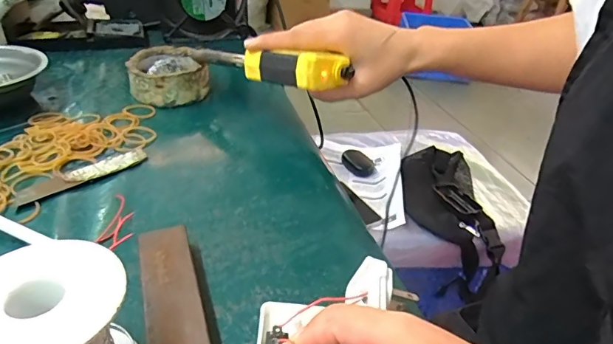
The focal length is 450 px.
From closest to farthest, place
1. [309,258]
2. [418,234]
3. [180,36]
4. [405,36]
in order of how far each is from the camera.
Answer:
[309,258], [405,36], [180,36], [418,234]

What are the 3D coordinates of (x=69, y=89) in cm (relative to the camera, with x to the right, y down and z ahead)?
(-25.8, -9.0, 48.9)

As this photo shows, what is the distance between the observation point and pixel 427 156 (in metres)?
1.04

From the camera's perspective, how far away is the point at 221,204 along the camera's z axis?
336 mm

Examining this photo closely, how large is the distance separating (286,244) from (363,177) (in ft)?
2.37

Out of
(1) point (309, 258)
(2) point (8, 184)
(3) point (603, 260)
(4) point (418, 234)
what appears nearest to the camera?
(3) point (603, 260)

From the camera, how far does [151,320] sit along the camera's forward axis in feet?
0.75

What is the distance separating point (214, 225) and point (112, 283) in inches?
5.28

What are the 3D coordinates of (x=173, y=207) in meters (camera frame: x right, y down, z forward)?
(-0.099, 0.026, 0.331)

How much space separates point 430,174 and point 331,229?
733mm

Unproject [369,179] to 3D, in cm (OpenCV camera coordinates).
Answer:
(14.1, 1.6, 100.3)

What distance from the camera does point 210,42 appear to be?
663mm

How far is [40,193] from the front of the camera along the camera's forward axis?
1.078 feet

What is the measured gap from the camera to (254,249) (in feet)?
0.98

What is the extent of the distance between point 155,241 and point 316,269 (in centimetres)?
10.1

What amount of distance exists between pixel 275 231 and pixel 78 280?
0.15 meters

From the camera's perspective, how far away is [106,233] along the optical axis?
0.30 m

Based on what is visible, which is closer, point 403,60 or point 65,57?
point 403,60

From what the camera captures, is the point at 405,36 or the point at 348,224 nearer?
the point at 348,224

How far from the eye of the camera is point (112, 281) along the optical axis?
0.18 metres

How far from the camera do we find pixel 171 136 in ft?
1.39

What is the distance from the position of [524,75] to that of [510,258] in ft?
1.84

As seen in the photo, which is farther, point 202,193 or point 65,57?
point 65,57
